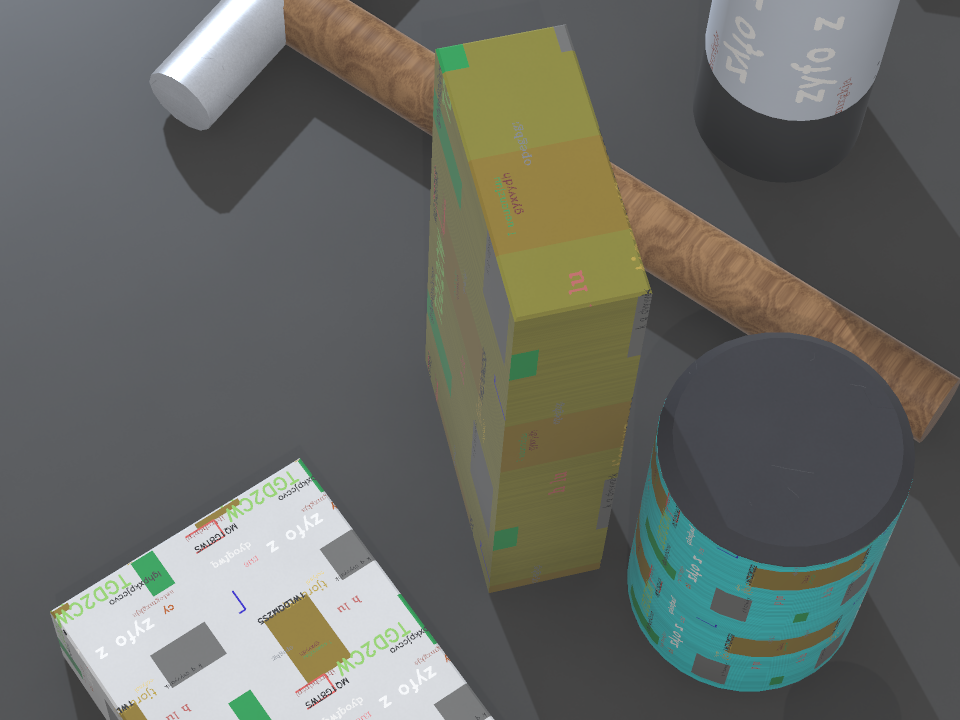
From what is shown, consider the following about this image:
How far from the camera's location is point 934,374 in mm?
848

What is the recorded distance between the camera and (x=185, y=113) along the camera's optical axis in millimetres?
905

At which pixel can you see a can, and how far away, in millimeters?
(766, 509), 730 millimeters

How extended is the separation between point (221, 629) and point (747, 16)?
0.26 metres

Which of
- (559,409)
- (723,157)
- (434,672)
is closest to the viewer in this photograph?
(559,409)

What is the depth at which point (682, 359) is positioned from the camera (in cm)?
87.6

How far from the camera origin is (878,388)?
2.458 ft

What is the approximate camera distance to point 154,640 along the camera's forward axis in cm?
78.2

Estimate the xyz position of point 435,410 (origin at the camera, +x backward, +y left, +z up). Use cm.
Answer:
(-86.4, 1.5, -1.7)

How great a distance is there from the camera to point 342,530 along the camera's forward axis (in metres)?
0.80

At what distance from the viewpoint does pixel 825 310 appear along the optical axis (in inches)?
33.75

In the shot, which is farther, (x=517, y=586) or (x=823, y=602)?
(x=517, y=586)

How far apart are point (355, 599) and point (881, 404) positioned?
0.17m

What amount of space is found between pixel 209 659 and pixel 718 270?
0.22 meters

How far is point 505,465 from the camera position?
74.9 centimetres

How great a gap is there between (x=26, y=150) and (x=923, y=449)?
1.064ft

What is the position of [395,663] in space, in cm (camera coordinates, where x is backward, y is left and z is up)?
(-78.2, 2.5, -9.1)
